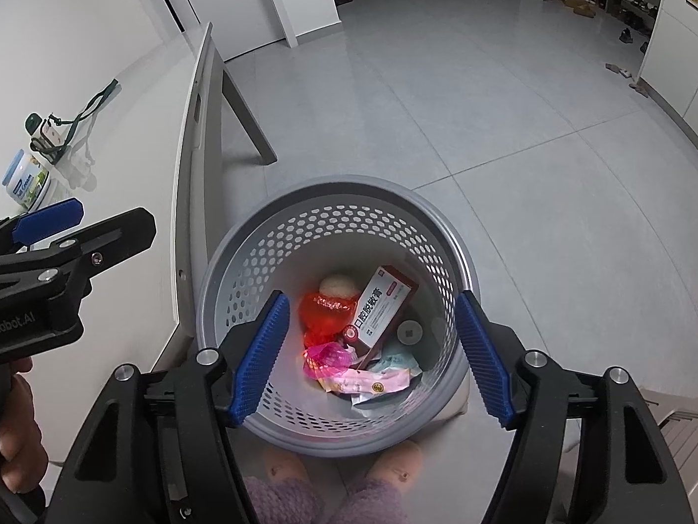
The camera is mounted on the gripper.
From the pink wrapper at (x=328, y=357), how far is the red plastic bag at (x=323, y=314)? 6.5 centimetres
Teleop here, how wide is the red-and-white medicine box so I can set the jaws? 5.4 centimetres
